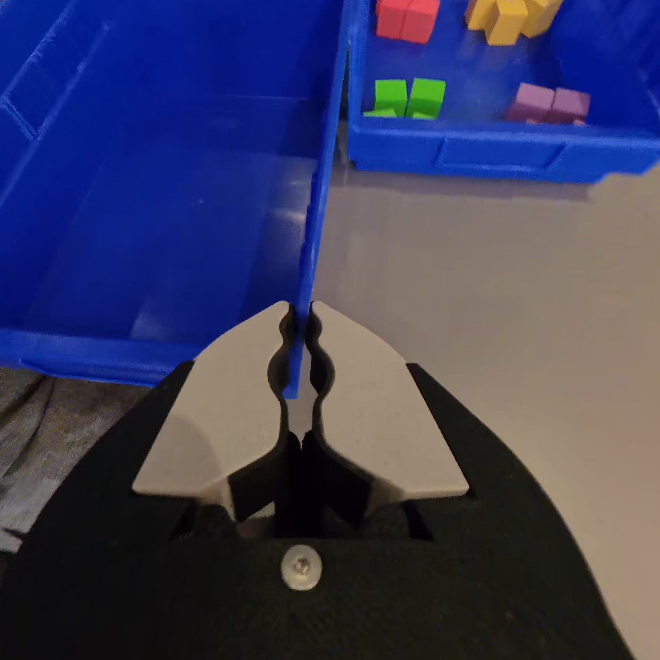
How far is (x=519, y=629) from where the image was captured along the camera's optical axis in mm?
47

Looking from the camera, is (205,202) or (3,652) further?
(205,202)

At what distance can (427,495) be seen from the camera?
2.58 inches

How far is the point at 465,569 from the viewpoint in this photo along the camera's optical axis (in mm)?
52

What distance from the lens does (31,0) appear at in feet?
0.651

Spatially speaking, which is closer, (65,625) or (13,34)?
(65,625)

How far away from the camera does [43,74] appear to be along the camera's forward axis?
21.0cm

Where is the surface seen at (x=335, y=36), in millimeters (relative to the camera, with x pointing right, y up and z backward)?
(2, 223, -262)

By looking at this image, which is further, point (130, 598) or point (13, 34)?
point (13, 34)

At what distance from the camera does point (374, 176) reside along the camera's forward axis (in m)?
0.284

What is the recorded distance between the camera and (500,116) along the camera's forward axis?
0.308 meters

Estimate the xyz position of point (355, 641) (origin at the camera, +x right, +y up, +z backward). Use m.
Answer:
(0.003, -0.039, -0.044)

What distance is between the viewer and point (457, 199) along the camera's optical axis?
27.6cm

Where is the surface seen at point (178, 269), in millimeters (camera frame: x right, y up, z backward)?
(-108, 43, -236)

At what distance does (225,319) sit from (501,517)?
0.630 ft

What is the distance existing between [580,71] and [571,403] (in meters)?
0.285

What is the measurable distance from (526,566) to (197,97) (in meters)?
0.381

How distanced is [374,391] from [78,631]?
67 millimetres

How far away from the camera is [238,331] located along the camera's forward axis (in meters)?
0.106

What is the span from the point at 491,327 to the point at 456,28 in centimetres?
33.2

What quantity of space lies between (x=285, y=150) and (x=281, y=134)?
0.018 meters
